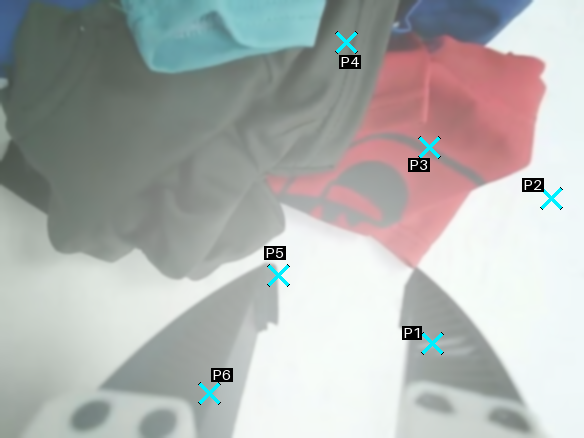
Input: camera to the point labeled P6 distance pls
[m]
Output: 0.082
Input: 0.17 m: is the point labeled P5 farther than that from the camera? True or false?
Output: true
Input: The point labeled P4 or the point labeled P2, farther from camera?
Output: point labeled P2
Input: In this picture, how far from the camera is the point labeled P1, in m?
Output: 0.095
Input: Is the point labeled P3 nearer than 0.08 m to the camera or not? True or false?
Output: false
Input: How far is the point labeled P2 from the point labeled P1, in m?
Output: 0.205
